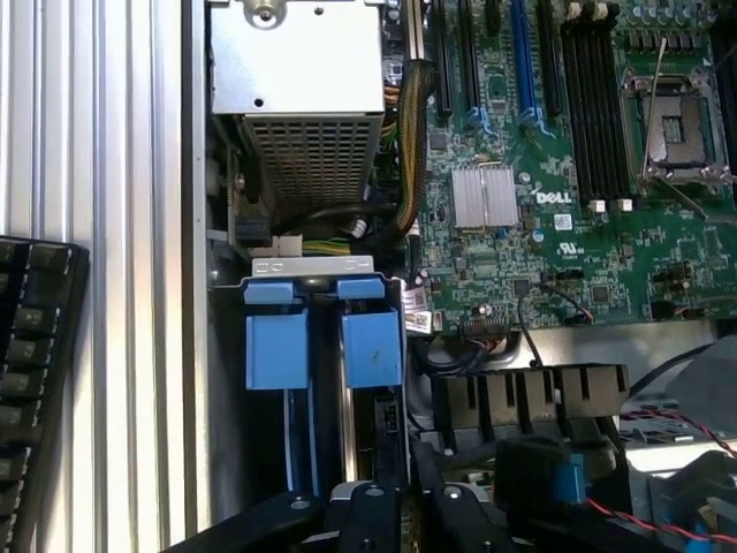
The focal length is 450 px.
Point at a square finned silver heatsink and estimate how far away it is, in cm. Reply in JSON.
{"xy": [485, 192], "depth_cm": 30.6}
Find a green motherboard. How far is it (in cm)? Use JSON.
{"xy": [643, 254], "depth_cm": 32.2}
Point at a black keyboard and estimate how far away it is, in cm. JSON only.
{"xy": [42, 273], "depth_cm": 27.9}
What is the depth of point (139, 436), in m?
0.304
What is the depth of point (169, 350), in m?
0.312
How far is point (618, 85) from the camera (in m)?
0.334
